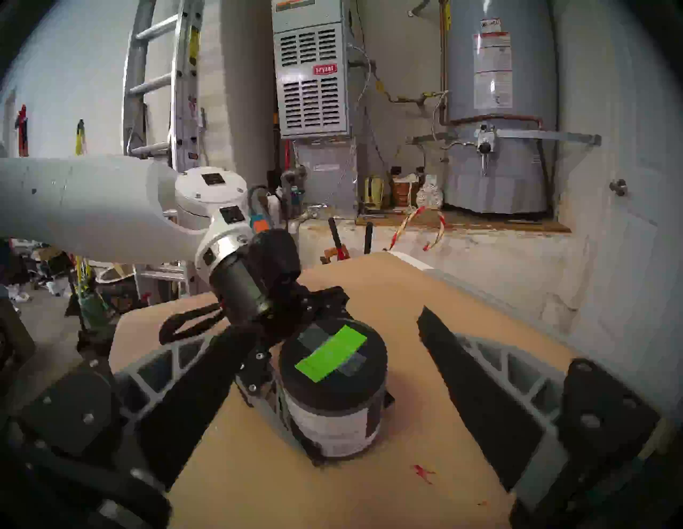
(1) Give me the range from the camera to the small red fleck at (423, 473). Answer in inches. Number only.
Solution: 6.3
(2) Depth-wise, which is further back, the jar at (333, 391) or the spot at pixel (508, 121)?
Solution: spot at pixel (508, 121)
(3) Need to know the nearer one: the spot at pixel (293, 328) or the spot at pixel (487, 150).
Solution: spot at pixel (293, 328)
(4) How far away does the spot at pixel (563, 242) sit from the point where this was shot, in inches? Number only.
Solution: 46.1
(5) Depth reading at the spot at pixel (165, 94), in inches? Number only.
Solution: 49.9
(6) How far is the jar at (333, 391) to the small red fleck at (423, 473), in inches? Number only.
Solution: 3.9
